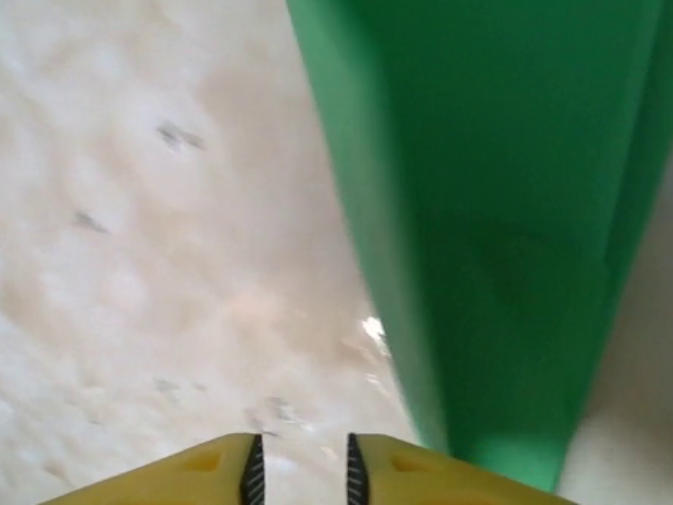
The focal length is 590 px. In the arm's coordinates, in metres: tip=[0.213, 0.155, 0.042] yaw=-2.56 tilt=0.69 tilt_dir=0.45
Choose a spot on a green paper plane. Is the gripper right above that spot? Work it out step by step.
Green paper plane: pixel (497, 174)
Where the gripper would land: (407, 373)
Error right in the image ≈ 0.014 m
Error up in the image ≈ 0.043 m
Image right, in the arm's axes = (cos(yaw), sin(yaw)) = (cos(-2.56), sin(-2.56)) = (-0.836, -0.549)
Image up, in the arm's axes = (-sin(yaw), cos(yaw)) = (0.549, -0.836)
Move = error right × image right + error up × image up = 0.014 × (-0.836, -0.549) + 0.043 × (0.549, -0.836) = (0.012, -0.044) m
New position = tip + move = (0.213, 0.155) + (0.012, -0.044) = (0.225, 0.111) m
Distance to move = √(0.012² + (-0.044)²) = 0.046 m
Lined up (within 0.02 m)? 0.046 ≥ 0.02, so no
